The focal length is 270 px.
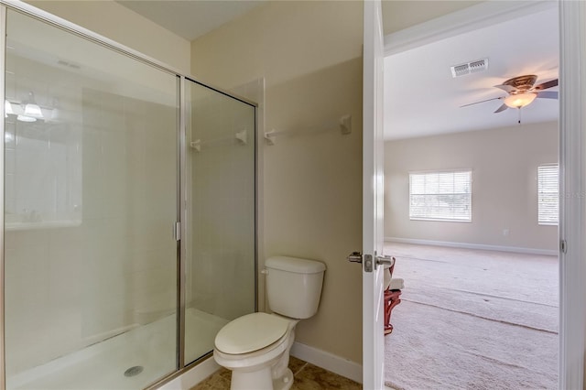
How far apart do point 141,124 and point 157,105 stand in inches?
7.5

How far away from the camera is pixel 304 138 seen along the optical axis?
185 centimetres

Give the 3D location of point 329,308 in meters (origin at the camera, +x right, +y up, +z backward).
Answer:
(0.24, -0.75, -1.76)

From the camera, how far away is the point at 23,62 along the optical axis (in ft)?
4.91

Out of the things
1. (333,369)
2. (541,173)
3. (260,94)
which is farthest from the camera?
(541,173)

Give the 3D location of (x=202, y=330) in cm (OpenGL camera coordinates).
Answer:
(-66, -99, -193)

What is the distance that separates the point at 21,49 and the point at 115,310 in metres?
1.69

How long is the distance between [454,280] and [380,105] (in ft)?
10.7

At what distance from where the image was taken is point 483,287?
3.28 metres

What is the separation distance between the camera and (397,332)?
7.30 feet

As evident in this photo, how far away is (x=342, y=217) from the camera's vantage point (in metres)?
1.70

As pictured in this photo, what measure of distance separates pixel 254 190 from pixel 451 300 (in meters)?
2.49

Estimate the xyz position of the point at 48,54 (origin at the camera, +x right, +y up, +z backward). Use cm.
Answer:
(-143, 82, -155)

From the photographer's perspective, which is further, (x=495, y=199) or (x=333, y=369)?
(x=495, y=199)

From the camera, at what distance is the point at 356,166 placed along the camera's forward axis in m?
1.65

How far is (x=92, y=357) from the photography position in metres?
1.71

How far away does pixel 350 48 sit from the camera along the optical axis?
1.66m

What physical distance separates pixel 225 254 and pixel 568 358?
6.57ft

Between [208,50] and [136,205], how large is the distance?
1.52 metres

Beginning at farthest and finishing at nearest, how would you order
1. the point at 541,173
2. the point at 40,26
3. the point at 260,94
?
the point at 541,173 → the point at 260,94 → the point at 40,26

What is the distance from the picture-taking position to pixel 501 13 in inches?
49.9

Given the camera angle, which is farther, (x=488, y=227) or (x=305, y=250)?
(x=488, y=227)

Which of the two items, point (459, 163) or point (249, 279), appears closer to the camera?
point (249, 279)
